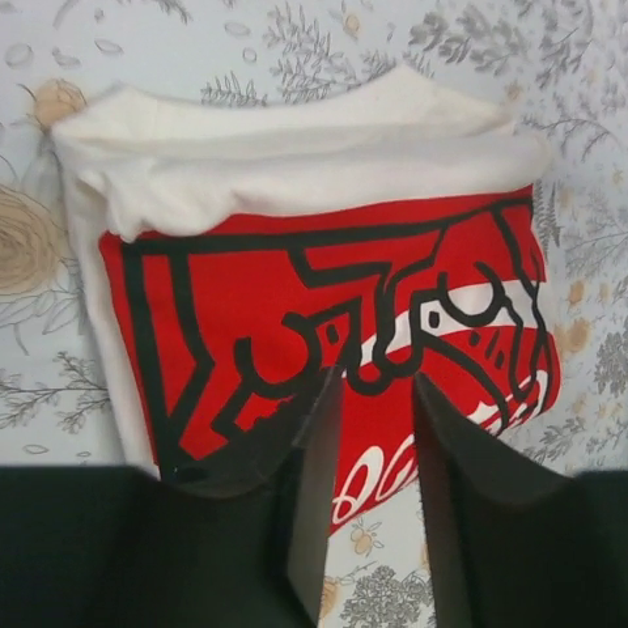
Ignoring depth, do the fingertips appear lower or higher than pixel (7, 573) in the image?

higher

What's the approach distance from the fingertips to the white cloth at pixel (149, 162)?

8.9 cm

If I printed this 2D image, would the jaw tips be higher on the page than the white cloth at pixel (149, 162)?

no

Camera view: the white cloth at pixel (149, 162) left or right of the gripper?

left

